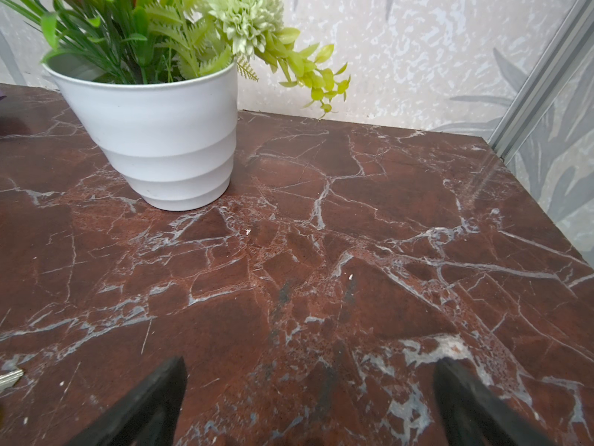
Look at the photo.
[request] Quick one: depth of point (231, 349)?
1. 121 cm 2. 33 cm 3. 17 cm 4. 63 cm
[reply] 3. 17 cm
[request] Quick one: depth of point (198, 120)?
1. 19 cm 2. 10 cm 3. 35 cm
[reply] 1. 19 cm
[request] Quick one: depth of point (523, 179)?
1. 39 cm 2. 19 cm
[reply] 1. 39 cm
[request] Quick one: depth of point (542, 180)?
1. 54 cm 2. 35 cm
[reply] 2. 35 cm
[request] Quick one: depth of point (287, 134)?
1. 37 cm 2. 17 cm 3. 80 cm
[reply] 1. 37 cm
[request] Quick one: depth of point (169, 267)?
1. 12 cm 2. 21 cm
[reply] 2. 21 cm
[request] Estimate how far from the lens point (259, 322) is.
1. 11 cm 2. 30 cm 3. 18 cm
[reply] 3. 18 cm
